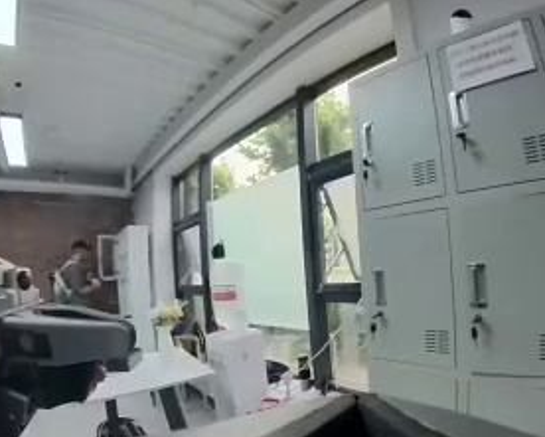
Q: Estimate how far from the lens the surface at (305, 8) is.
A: About 175.3cm.
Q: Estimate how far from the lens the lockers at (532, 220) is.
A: About 49.1cm.
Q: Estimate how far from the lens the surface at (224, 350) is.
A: About 183.5cm.
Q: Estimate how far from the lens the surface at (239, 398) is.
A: About 177.8cm.
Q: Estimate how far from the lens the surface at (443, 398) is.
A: About 61.2cm.
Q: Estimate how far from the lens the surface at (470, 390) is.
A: About 55.7cm.
